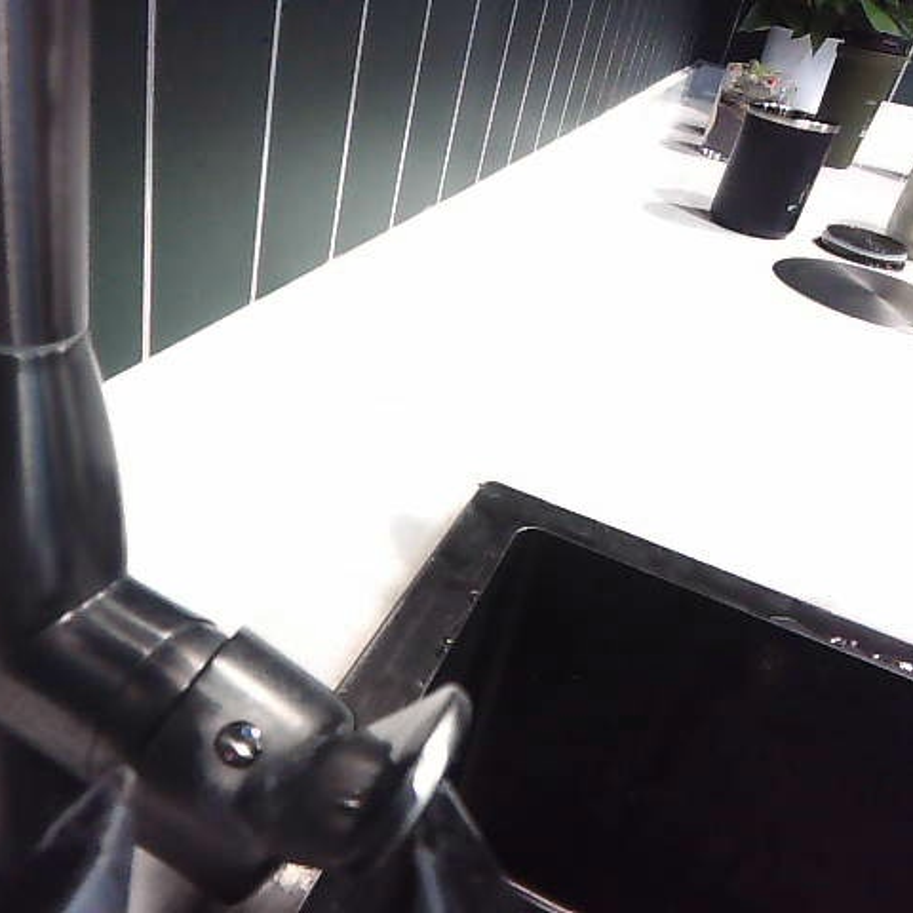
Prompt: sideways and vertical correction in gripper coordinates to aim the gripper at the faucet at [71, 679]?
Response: It's 4.5 cm to the left and 3.4 cm down in the gripper's frame.

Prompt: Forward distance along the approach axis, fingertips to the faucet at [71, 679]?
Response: 5.5 cm.

